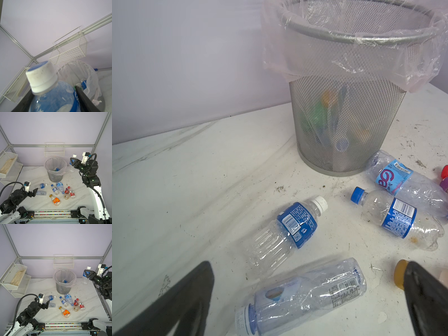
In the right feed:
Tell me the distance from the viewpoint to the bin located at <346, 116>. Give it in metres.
The bin located at <346, 116> sits about 0.31 metres away.

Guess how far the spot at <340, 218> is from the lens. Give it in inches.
15 inches, roughly.

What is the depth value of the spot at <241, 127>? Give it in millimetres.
The depth is 591 millimetres.

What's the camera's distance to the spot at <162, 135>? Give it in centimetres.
About 60 centimetres from the camera.

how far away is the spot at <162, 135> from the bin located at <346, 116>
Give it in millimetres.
About 526 millimetres apart.

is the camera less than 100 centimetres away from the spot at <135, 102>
Yep

